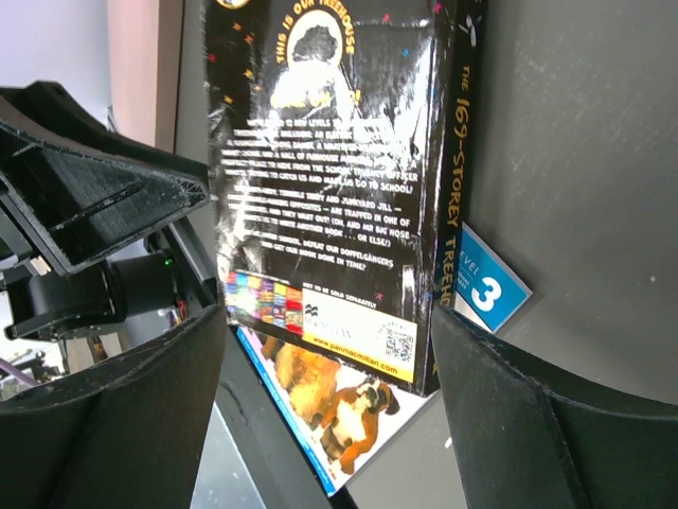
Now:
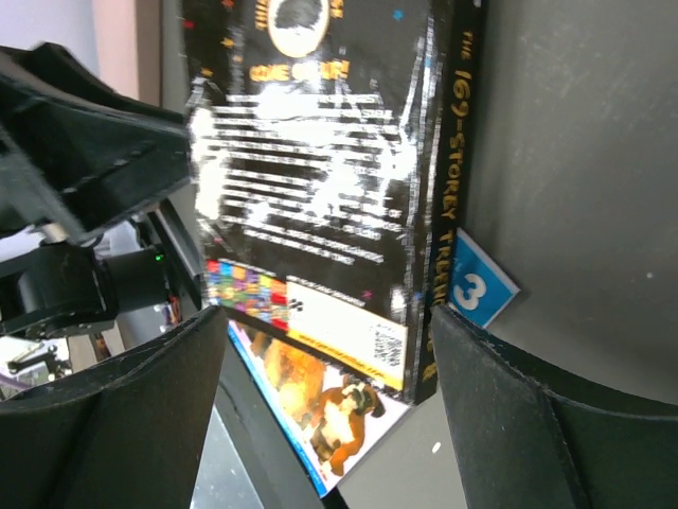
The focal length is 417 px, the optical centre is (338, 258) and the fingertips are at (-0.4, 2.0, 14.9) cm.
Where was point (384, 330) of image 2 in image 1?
[395, 328]
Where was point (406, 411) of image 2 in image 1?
[421, 407]
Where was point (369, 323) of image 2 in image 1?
[381, 323]
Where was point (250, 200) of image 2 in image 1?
[267, 215]
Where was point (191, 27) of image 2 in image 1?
[213, 59]
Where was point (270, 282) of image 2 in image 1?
[286, 290]
